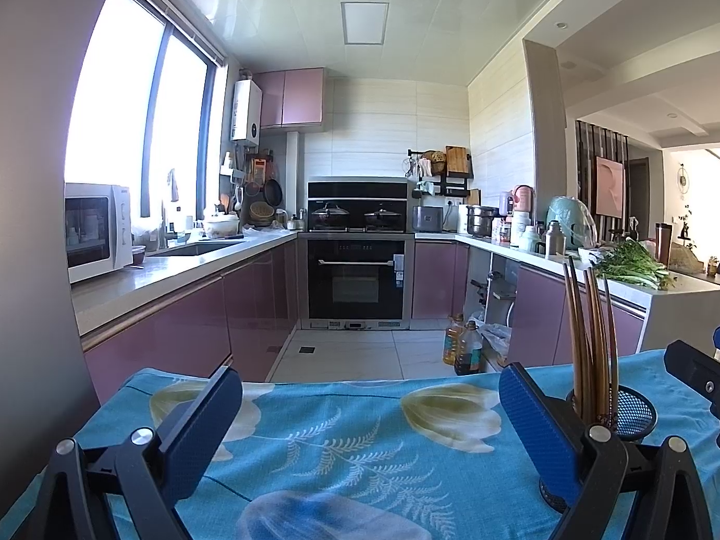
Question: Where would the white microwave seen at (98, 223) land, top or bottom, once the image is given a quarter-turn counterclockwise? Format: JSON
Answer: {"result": "bottom"}

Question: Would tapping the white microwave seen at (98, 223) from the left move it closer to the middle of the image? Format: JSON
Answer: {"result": "yes"}

